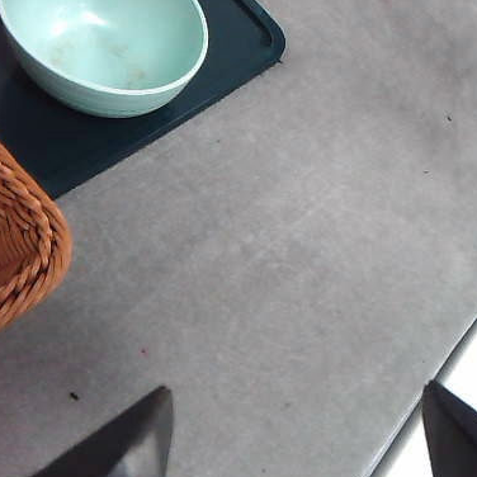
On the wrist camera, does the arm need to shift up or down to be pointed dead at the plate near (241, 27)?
Up in the wrist-cam view.

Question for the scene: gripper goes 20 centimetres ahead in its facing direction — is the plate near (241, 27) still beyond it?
Yes

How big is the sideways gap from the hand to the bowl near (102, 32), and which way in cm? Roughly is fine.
Looks like 14 centimetres to the left.

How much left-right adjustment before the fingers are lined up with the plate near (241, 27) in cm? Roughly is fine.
From here, 5 centimetres to the left.

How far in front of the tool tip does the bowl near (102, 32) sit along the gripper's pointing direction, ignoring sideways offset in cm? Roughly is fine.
Roughly 32 centimetres.

